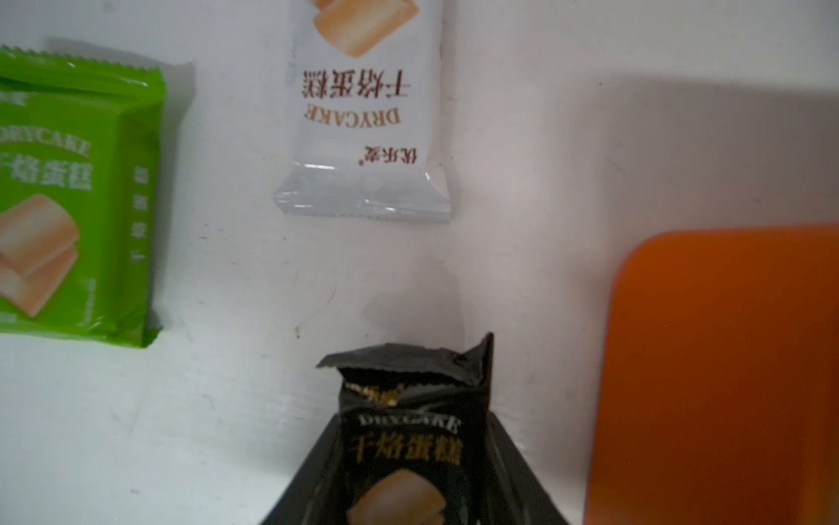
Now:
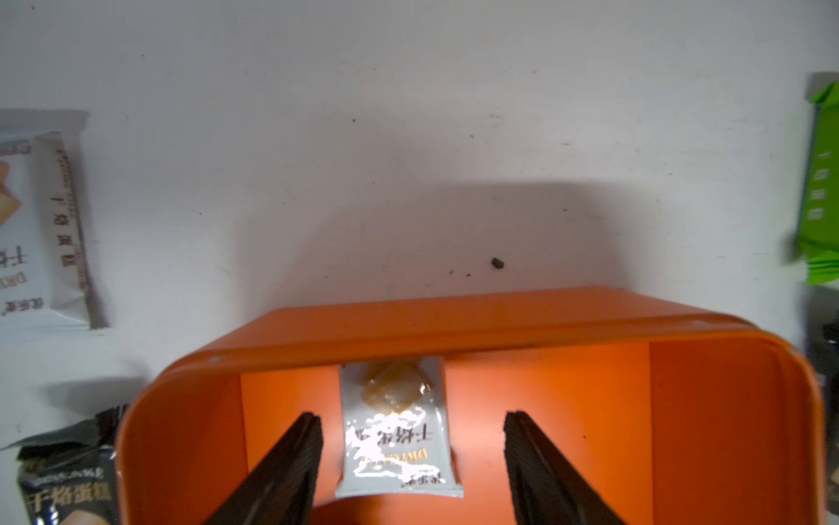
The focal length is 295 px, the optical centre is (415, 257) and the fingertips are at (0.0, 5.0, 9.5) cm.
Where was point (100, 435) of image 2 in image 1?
[482, 371]
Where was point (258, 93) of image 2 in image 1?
out of view
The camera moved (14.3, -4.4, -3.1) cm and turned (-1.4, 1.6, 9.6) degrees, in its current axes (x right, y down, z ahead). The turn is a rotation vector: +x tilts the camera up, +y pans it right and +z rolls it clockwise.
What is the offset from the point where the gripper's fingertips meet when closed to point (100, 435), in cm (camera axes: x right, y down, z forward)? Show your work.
Match in image 1: (482, 371)
Lens distortion: small
Without the rotation = (482, 371) rotated by (1.4, -1.6, -9.6) degrees = (490, 350)
Parallax in x = 490 - 100 = 390 px
Pixels from centre = 490 - 415 = 75 px
Depth = (focal length · move right - pixels from centre · move ahead) / parallax = (295 · 14.3 - 75 · (-3.1)) / 390 = (4218.5 - (-232.5)) / 390 = 4451 / 390 = 11.4 cm
Right of the camera ≈ -12.2 cm
Down from the camera ≈ 6.5 cm
Offset = (right, down, depth) - fingertips = (-12.2, 6.5, 11.4) - (0.0, 5.0, 9.5) = (-12.2, 1.5, 1.9) cm
Between the fingers? no
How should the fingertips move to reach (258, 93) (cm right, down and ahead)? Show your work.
Match in image 1: out of view, so can't triangulate
Estimated depth ≈ 12.6 cm
Right of the camera ≈ -6.7 cm
Down from the camera ≈ -6.6 cm
Offset = (right, down, depth) - fingertips = (-6.7, -6.6, 12.6) - (0.0, 5.0, 9.5) = (-6.7, -11.6, 3.1) cm
Between the fingers? no
